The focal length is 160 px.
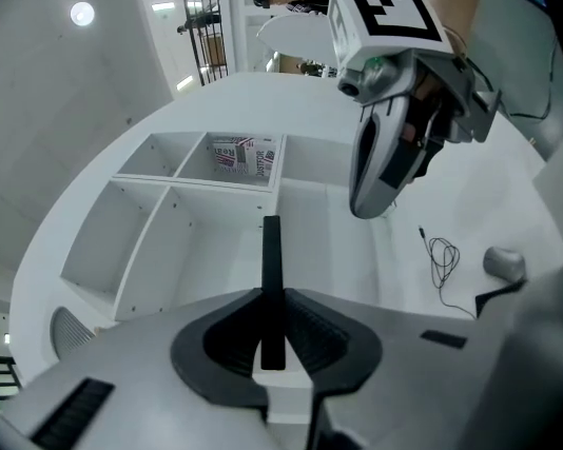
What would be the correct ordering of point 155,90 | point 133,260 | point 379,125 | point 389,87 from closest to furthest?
point 389,87 → point 379,125 → point 133,260 → point 155,90

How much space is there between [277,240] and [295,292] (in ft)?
0.147

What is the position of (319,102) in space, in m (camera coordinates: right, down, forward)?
(0.349, -1.051, 1.136)

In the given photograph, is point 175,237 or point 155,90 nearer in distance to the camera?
point 175,237

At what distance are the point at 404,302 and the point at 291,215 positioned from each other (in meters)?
0.575

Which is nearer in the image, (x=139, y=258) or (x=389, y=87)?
(x=389, y=87)

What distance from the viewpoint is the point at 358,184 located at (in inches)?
5.33

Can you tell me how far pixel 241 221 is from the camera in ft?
1.846

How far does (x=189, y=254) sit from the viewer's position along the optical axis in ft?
1.830

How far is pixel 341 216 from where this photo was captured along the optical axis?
2.371ft

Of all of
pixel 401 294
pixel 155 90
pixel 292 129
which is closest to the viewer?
pixel 401 294

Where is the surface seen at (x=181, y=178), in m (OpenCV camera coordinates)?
(-0.302, -0.138, 0.418)

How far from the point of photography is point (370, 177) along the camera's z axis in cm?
11.5

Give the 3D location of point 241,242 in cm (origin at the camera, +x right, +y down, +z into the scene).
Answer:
(-15.2, 7.0, 60.1)

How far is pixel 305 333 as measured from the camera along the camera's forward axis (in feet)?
0.256

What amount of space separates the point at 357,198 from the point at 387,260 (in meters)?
0.620

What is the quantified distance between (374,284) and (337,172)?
0.508m

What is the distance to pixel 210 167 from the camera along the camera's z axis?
24.90 inches

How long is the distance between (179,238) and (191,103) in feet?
4.538

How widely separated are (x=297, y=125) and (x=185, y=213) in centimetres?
83.8

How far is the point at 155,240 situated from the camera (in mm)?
374

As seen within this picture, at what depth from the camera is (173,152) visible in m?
0.628

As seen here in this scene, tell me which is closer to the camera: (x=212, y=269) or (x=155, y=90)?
(x=212, y=269)
